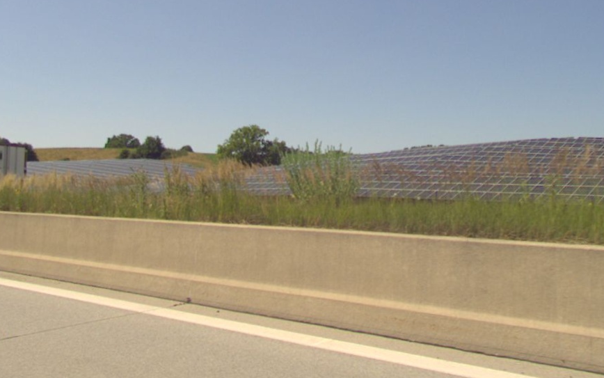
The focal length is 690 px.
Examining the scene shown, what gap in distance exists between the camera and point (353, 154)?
10.9 meters

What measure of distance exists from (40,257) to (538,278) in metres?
7.38

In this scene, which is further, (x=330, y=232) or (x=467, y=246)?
(x=330, y=232)

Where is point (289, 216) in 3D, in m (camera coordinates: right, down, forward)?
(-0.14, 0.30, 7.68)

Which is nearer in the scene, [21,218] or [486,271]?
[486,271]

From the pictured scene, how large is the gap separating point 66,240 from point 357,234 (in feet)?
16.4

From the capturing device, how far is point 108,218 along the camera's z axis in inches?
376

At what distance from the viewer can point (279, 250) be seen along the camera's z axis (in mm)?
7375

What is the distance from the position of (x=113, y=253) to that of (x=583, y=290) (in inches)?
233

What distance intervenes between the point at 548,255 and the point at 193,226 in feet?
13.8

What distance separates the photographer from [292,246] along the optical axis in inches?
285

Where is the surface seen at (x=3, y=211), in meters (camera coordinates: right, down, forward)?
(-5.07, 0.37, 11.56)

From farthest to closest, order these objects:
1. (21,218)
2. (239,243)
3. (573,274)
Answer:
(21,218)
(239,243)
(573,274)

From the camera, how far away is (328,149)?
10.9 m

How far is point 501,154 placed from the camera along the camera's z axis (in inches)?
256

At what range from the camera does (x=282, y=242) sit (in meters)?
7.28

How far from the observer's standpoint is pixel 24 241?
34.4 feet

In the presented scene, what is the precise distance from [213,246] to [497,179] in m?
3.27

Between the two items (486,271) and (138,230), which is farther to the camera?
(138,230)

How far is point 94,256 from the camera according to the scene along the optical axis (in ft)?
30.8

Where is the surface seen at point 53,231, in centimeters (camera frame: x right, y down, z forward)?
(-364, 60, 1003)

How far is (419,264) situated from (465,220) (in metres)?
0.59

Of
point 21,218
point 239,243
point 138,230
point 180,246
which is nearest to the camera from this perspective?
point 239,243
